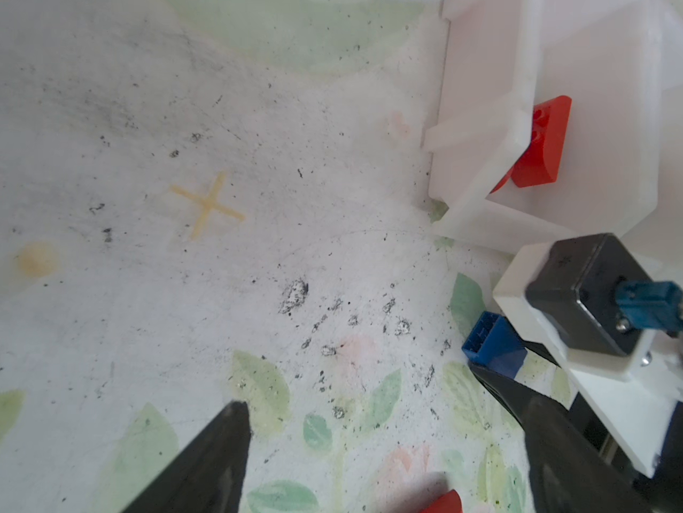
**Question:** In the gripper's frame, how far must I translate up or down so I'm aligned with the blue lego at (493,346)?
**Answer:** 8.4 cm down

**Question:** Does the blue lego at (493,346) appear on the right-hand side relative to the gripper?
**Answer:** yes

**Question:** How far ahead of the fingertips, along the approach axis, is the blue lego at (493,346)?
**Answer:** 11.0 cm

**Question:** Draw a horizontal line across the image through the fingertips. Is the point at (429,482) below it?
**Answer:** yes

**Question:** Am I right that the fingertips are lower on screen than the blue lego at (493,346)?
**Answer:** yes

